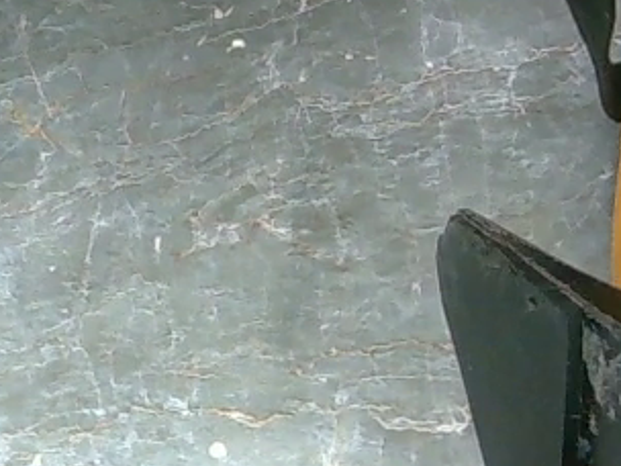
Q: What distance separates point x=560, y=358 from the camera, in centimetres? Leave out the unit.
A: 10.4
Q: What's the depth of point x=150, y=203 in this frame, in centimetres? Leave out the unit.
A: 41.1
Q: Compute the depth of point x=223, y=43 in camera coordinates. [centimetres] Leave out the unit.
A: 42.2
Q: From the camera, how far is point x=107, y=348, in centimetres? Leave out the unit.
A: 39.6
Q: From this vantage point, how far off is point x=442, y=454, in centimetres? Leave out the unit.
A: 32.9
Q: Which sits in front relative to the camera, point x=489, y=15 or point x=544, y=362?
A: point x=544, y=362
